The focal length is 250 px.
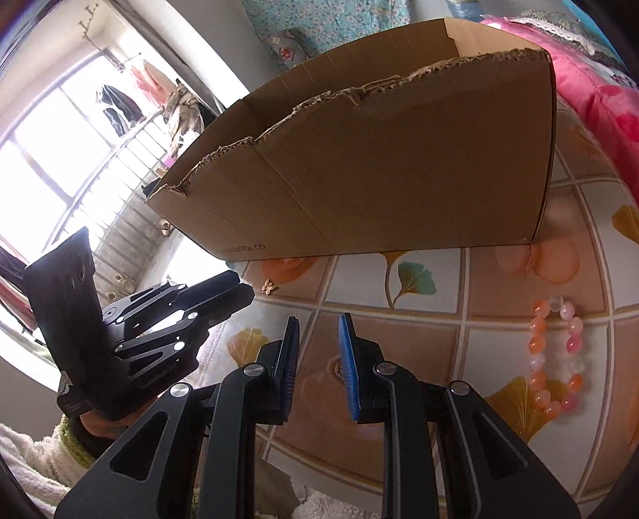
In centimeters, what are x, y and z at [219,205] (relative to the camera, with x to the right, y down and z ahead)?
(-7.0, -4.2, 16.3)

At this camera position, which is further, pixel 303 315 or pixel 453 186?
pixel 303 315

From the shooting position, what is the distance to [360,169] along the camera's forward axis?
108 millimetres

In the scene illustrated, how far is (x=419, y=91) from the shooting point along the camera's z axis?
6.5cm

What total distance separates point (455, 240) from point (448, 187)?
4.4 centimetres

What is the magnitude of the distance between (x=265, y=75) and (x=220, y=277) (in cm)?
192.7

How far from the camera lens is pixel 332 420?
0.120 m

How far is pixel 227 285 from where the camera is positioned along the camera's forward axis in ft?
0.623

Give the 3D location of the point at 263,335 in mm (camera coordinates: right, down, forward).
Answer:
(-41, 55, 181)

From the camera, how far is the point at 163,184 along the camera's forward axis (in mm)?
208

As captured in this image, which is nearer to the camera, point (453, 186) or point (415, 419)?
point (415, 419)

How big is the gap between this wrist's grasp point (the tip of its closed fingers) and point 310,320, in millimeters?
38

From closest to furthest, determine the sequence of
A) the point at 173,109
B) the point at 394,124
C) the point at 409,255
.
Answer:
1. the point at 394,124
2. the point at 409,255
3. the point at 173,109

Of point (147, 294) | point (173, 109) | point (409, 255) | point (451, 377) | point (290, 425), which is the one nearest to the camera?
point (451, 377)

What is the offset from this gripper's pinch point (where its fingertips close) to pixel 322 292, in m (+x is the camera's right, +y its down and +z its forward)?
(0.003, -0.016, 0.046)

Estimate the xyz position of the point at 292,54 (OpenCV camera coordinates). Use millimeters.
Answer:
(-177, -1529, 1306)

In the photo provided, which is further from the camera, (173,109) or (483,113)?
(173,109)

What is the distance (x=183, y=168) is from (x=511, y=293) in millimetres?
306

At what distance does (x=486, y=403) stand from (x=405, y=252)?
0.374 feet

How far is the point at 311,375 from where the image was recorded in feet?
0.471

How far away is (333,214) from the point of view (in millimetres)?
144

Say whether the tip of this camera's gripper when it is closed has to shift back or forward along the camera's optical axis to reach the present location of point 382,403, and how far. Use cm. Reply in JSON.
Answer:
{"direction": "back", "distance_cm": 6.2}

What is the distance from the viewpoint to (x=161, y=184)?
0.206 m

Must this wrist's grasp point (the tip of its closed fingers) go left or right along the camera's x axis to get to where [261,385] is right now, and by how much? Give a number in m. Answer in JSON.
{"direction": "left", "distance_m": 0.020}

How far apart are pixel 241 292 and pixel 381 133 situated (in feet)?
0.450

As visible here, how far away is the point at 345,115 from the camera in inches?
3.29

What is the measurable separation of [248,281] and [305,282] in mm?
68
